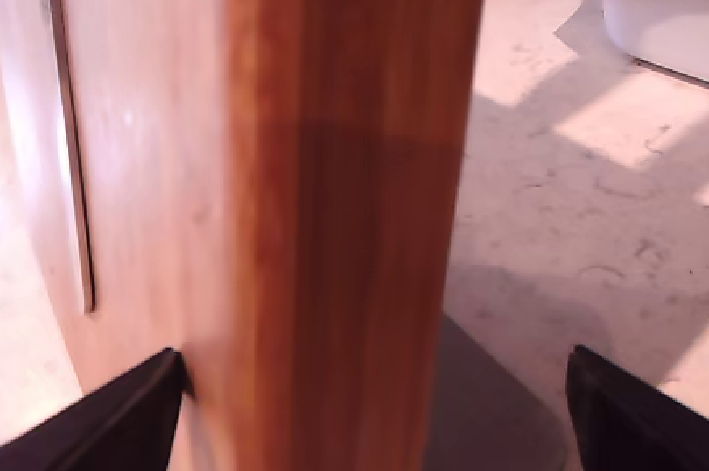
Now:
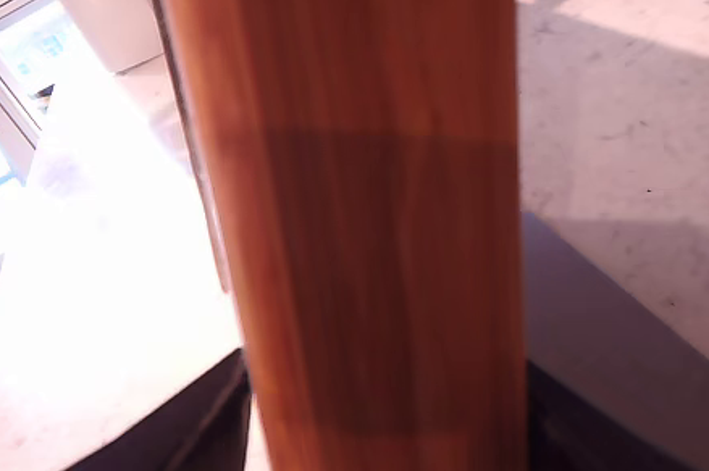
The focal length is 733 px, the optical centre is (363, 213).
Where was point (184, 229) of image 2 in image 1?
[3, 211]
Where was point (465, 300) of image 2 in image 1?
[399, 351]
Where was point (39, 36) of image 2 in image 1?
out of view
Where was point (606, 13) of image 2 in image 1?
hidden
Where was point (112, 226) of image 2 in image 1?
out of view
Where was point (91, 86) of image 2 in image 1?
out of view
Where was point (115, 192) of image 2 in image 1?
out of view
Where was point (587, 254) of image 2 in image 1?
hidden
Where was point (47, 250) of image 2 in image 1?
out of view
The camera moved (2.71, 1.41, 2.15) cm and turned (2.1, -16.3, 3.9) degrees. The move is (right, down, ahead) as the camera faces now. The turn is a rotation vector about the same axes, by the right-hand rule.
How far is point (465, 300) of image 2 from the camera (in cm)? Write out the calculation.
Same point in image 1: (399, 351)
Lens distortion: small
With the camera's turn undone = (399, 351) rotated by (-2.1, 16.3, -3.9) degrees = (629, 378)
Shift in x = 629 - 465 = 164 px
Pixels from centre = 629 - 363 = 266 px
Depth = (focal length * move right - pixels from centre * move ahead) / shift = (733 * 2.71 - 266 * 2.15) / 164 = (1986.43 - 571.9) / 164 = 1414.53 / 164 = 8.6 cm
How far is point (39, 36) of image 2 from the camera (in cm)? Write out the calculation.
Same point in image 1: out of view, so can't triangulate
Depth ~ 265.3 cm
